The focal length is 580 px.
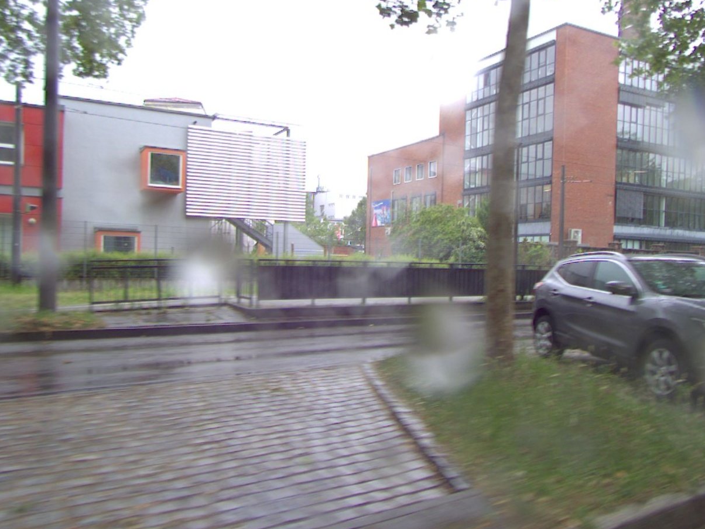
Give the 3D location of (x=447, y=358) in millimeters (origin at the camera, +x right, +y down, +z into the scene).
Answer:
(1000, 958, 6238)

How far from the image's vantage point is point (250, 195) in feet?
90.4

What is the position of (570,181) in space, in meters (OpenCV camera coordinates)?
(15.57, -5.73, 42.61)

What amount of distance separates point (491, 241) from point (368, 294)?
7758mm

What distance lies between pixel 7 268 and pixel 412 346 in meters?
15.7

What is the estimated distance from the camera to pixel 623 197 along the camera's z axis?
45666 mm

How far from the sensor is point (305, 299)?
12.9 metres

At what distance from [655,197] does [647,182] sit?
1.80m

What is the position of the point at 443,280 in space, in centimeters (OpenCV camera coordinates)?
(240, 41, 1558)

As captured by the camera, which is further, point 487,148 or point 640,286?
point 640,286

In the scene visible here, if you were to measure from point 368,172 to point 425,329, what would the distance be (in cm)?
5680

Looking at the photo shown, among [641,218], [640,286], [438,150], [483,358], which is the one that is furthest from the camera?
[438,150]

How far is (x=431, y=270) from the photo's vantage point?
605 inches

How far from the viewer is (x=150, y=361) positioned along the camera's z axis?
39.6 ft

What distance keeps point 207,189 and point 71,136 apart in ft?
20.2

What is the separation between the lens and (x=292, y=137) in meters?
28.6

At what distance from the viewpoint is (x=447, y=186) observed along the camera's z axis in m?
52.2

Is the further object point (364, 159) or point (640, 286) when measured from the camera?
point (364, 159)

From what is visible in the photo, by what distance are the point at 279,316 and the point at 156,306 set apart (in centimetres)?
257

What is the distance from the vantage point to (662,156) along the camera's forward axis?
4775 centimetres

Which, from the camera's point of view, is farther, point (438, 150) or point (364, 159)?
point (364, 159)

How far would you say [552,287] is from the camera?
864 cm

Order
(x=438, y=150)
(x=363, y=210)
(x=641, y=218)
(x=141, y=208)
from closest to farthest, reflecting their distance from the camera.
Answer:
(x=141, y=208) < (x=641, y=218) < (x=438, y=150) < (x=363, y=210)
